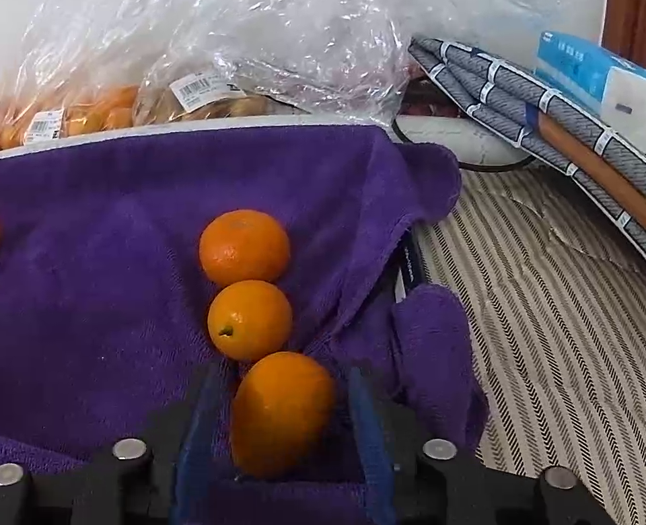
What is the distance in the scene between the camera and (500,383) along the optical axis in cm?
15.6

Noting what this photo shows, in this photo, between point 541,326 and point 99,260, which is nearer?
point 541,326

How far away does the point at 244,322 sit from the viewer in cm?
14.2

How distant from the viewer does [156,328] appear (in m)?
0.168

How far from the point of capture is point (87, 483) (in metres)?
0.058

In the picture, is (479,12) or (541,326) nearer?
(541,326)

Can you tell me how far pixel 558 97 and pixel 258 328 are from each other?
0.210 metres

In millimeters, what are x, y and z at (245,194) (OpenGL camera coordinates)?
(-44, 39, -233)

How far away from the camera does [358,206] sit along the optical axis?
215 millimetres

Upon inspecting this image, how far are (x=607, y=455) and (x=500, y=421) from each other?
0.053 metres

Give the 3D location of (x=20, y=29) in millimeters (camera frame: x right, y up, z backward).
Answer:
(-318, 255, -304)

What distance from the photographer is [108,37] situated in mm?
311

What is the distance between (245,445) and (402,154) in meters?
0.176

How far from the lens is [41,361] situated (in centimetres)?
15.4

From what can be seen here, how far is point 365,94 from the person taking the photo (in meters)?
0.246

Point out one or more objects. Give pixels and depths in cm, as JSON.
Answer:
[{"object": "tissue pack", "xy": [612, 90], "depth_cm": 22.0}, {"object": "purple towel", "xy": [101, 237], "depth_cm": 21.3}, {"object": "small orange", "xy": [279, 412], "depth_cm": 11.2}]

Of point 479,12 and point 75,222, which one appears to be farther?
point 75,222

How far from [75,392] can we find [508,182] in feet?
0.924
